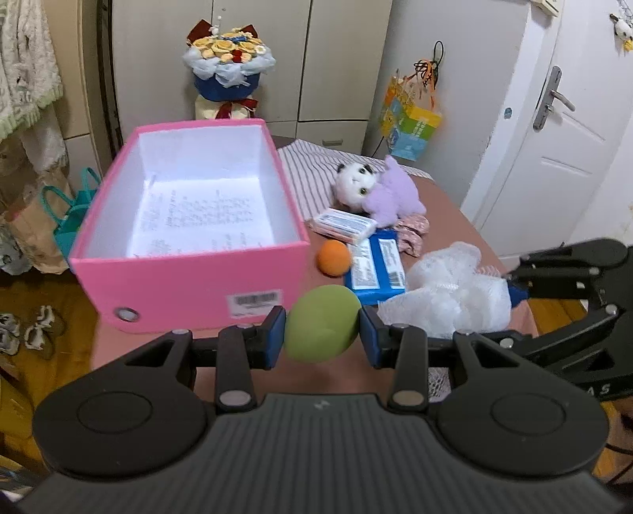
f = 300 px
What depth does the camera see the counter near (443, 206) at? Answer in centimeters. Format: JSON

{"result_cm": 52.9}

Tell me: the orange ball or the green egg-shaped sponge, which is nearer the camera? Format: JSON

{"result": "green egg-shaped sponge"}

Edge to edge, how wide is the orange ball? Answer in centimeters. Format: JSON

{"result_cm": 4.3}

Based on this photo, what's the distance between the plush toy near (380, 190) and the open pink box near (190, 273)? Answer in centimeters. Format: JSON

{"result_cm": 27.4}

